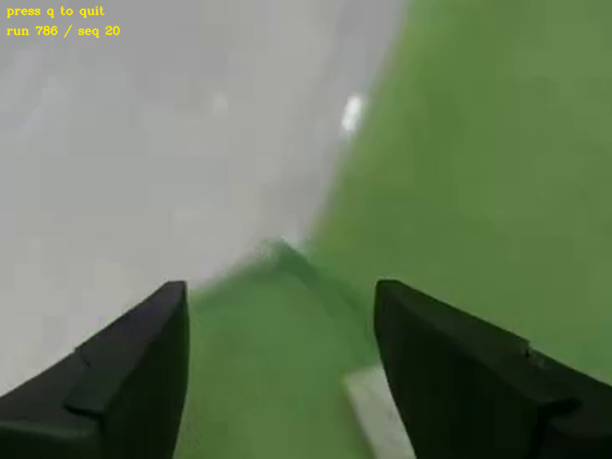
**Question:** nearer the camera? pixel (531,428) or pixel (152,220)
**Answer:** Pixel (531,428).

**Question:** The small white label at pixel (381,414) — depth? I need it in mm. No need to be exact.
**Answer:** 143 millimetres.

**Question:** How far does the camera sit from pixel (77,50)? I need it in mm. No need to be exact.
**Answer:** 185 millimetres.

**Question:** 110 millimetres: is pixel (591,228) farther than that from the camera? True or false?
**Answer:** True.

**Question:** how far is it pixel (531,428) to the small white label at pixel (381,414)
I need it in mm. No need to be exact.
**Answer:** 83 millimetres.

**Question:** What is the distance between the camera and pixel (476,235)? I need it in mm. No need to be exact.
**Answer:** 160 millimetres.

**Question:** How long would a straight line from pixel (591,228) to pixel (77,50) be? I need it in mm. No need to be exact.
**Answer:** 176 millimetres.

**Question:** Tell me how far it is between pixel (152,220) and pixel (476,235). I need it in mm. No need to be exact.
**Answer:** 95 millimetres.

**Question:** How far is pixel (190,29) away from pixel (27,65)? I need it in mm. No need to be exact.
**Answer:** 61 millimetres.

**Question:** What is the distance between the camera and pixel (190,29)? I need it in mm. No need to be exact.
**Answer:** 187 millimetres.

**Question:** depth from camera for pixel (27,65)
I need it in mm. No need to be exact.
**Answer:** 183 millimetres.

